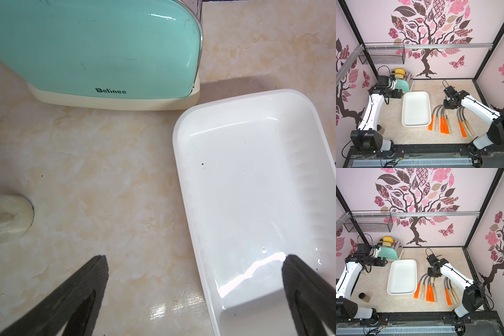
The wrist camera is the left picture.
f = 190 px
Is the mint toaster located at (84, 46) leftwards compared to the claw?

yes

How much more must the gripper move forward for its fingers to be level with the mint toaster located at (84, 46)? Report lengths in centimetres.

about 16.6cm

